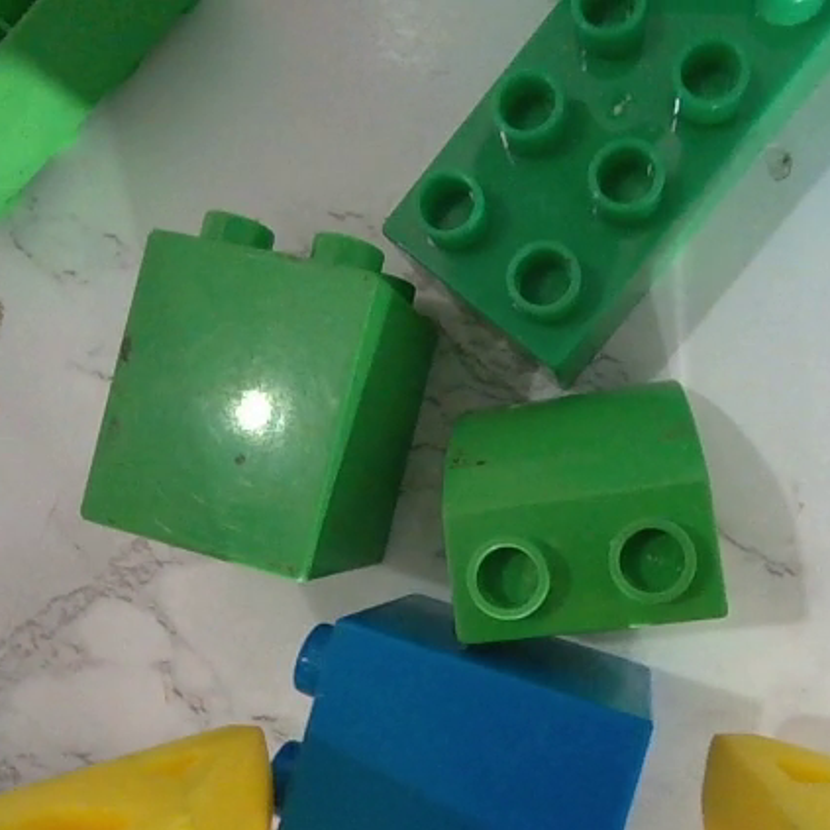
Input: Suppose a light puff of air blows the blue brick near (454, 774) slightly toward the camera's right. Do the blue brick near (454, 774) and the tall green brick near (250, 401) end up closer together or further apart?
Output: Further apart
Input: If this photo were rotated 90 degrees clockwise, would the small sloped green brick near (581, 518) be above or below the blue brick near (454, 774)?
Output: Below
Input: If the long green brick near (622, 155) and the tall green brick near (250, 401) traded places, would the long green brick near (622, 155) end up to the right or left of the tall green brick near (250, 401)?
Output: Left
